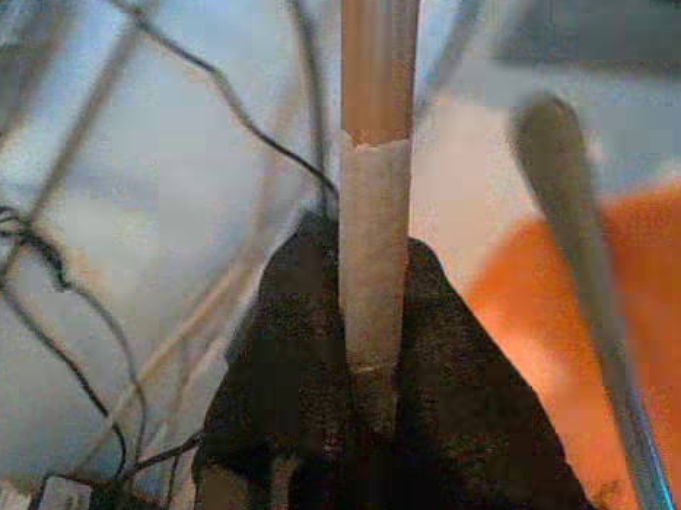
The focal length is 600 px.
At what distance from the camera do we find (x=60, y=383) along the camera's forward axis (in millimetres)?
455

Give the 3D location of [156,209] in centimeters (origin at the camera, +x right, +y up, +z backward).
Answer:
(-13.5, 3.3, -42.2)

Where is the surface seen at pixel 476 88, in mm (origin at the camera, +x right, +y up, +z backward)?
(86, 107, -375)

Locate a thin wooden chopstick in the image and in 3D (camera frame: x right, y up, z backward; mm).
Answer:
(381,92), at (4, 18, -65)

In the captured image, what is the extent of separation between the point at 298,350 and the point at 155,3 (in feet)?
1.198

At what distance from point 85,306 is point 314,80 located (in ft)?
0.792

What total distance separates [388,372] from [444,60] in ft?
1.263

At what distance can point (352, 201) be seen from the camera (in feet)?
0.223

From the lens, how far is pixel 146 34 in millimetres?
372

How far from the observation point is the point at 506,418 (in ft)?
0.207

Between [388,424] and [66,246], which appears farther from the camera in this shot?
[66,246]

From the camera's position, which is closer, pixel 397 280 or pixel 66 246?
pixel 397 280

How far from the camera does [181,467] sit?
1.560 feet

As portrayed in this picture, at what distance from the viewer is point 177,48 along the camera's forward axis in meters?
0.380

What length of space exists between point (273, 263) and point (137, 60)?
34.5 cm

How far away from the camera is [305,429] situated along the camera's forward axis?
5.9cm

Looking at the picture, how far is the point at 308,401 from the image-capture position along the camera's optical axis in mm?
61

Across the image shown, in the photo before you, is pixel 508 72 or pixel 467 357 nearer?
pixel 467 357
